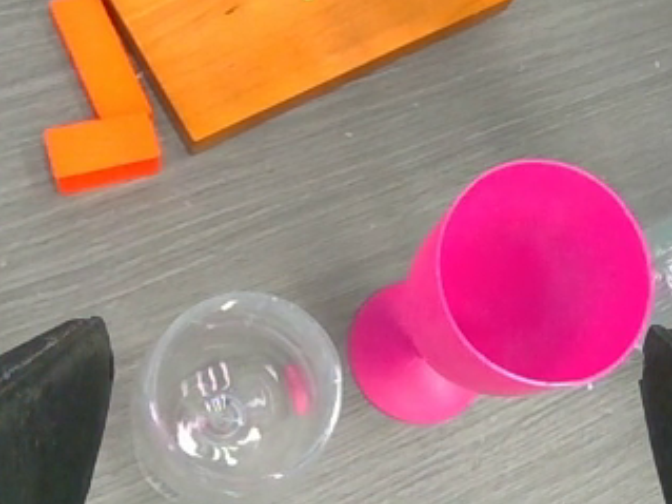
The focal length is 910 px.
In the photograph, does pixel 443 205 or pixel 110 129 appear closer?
pixel 110 129

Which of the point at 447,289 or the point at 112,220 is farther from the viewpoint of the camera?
the point at 112,220

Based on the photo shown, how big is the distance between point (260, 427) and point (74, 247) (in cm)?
20.8

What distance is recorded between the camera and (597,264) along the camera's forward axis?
1.158 ft

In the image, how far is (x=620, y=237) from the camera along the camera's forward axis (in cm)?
33.8

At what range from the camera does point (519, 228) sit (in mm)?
373

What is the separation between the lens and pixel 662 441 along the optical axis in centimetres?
13.8

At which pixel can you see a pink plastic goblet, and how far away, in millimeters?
(529,277), 390 millimeters

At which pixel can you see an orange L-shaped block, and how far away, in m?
[108,112], 0.461 m

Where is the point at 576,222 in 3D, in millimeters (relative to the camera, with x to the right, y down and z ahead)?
(95, -12, 355)

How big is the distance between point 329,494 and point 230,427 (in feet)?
0.582

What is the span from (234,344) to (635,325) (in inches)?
5.65

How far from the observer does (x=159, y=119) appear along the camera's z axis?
479 mm

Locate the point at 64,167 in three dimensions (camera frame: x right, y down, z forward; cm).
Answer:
(-12.9, -4.0, 44.1)

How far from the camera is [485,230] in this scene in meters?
0.373

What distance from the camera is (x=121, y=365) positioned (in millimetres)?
442

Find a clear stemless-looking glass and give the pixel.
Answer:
(236,395)

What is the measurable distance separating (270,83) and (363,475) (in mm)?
205

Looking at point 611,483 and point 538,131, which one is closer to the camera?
point 611,483

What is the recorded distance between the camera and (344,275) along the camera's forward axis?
477 mm
